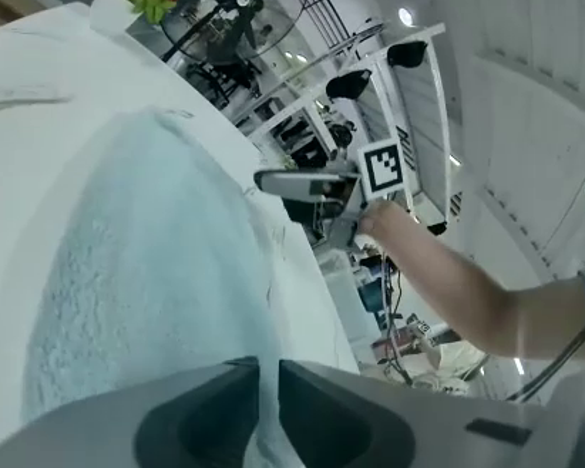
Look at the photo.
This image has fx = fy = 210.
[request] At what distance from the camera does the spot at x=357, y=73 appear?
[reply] 41.0 inches.
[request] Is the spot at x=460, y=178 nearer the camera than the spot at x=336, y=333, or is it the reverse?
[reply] The spot at x=336, y=333.
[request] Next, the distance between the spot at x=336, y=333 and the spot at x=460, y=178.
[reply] 124.9 inches.
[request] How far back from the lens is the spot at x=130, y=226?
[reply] 5.3 inches.
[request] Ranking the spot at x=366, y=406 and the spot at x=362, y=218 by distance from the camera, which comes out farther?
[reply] The spot at x=362, y=218.
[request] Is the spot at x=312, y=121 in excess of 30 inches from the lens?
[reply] Yes.
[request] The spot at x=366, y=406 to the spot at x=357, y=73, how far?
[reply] 55.2 inches.
